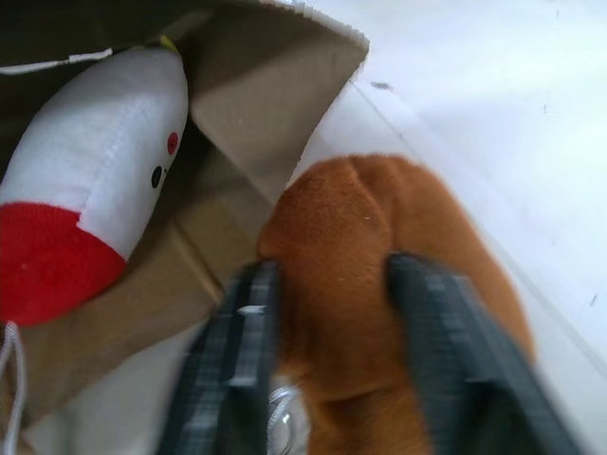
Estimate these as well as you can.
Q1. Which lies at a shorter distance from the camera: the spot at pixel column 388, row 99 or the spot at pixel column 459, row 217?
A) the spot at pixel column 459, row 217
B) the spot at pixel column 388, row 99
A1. A)

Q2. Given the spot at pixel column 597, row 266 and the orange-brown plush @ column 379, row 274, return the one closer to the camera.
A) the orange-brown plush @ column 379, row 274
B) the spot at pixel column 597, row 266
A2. A)

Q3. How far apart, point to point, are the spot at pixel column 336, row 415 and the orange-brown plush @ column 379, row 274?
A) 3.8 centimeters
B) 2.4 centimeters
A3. A)

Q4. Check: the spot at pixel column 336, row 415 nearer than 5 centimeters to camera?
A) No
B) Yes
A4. A)

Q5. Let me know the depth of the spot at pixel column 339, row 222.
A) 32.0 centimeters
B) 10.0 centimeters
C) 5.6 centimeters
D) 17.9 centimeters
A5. B)

